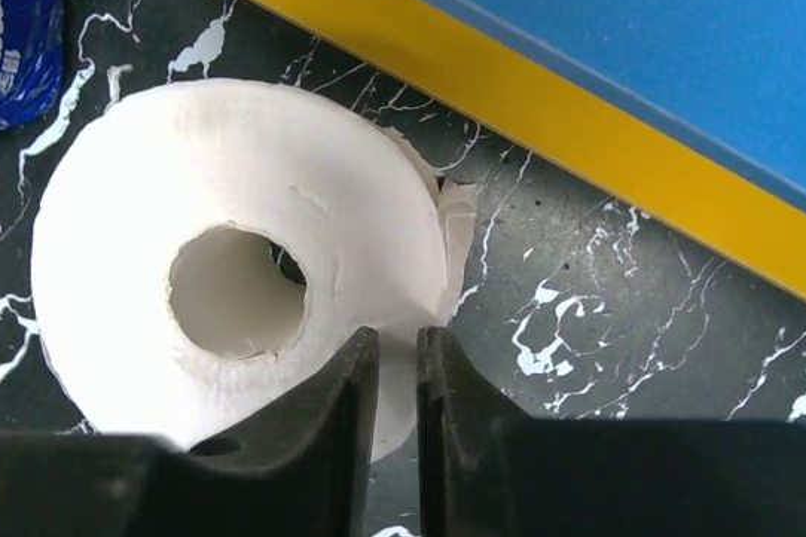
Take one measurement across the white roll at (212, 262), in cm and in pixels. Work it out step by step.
Physical span ≈ 10.8 cm
Edge pixels: (34, 227), (451, 310)
Span in the image = √((451 - 34)² + (310 - 227)²) = 425 px
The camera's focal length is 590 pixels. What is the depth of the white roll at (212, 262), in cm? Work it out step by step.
Depth = focal length × physical span / span in the image = 590 × 10.8 / 425 = 15.0 cm
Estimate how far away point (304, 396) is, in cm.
9.6
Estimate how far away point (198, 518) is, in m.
0.04
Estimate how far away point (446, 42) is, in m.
0.23
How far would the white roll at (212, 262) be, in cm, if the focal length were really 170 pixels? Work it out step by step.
Depth = focal length × physical span / span in the image = 170 × 10.8 / 425 = 4.3 cm
